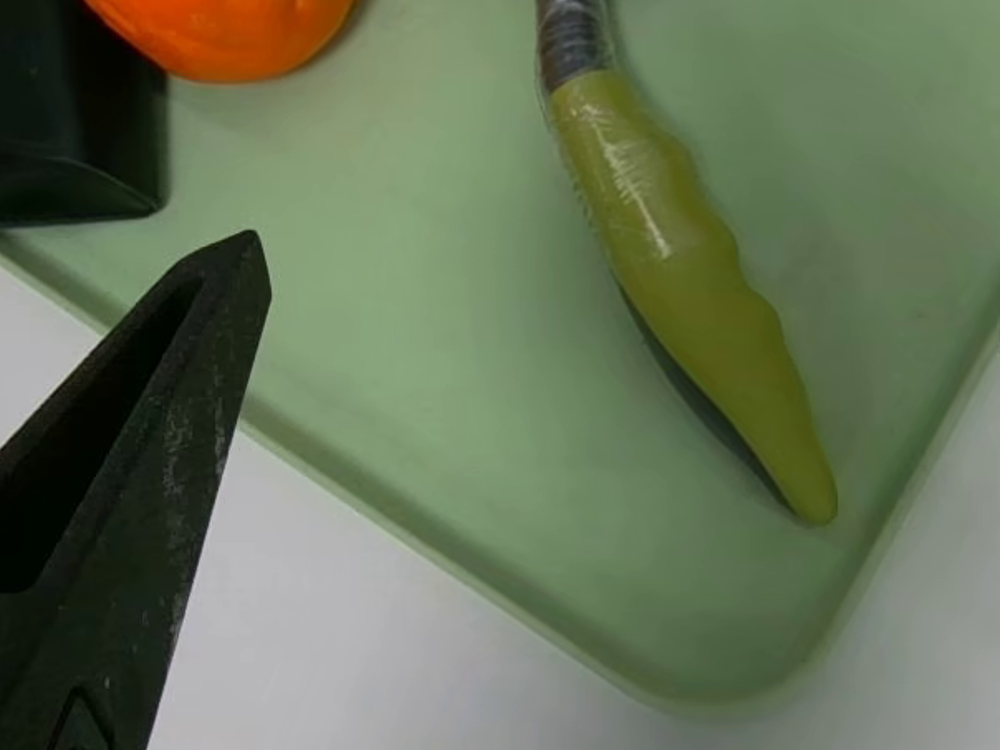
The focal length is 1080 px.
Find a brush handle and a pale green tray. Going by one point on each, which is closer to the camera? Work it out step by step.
Brush handle: pixel (709, 318), depth ≈ 24.0 cm
Pale green tray: pixel (893, 62), depth ≈ 26.8 cm
Comparison: 24.0 < 26.8
Closer: brush handle
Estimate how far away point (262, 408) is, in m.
0.294
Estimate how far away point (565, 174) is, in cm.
28.5
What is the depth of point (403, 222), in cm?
29.5
